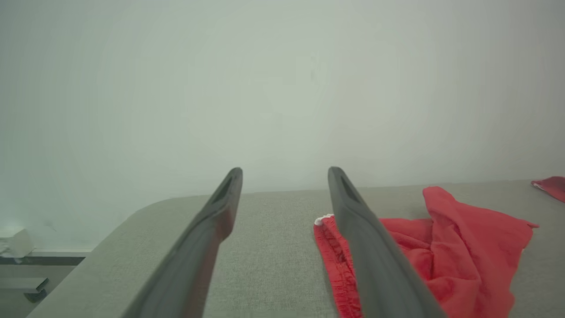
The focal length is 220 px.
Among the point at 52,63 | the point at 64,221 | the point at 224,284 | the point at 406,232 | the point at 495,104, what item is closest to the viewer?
the point at 224,284

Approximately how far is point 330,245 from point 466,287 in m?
0.144

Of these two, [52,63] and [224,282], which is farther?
[52,63]

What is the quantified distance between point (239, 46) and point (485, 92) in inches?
26.72

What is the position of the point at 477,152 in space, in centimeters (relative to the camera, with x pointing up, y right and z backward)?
(4.8, 58.7, -62.6)

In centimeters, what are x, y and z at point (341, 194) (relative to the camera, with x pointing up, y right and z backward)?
(-1.1, 2.5, -9.1)

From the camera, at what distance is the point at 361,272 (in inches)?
2.79

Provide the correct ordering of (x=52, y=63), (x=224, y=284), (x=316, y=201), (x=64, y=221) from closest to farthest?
(x=224, y=284) → (x=316, y=201) → (x=52, y=63) → (x=64, y=221)

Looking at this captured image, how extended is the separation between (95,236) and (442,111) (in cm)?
114.3

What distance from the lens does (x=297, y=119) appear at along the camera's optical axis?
58.2 cm

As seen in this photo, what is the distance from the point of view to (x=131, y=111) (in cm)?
56.2

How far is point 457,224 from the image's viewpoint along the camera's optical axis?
253mm

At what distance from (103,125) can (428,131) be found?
2.995ft

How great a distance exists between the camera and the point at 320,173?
2.082 ft

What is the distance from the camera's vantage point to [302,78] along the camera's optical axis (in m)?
0.550

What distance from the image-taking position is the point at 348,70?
54.5 centimetres

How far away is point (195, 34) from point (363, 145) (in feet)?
1.722

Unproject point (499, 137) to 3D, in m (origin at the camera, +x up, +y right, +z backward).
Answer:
(0.094, 0.648, -0.612)

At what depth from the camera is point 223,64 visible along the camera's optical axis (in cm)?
53.4

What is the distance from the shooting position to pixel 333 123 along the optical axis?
588mm

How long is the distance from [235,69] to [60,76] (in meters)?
0.467

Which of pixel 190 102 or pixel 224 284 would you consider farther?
pixel 190 102

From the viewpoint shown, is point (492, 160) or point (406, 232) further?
point (492, 160)
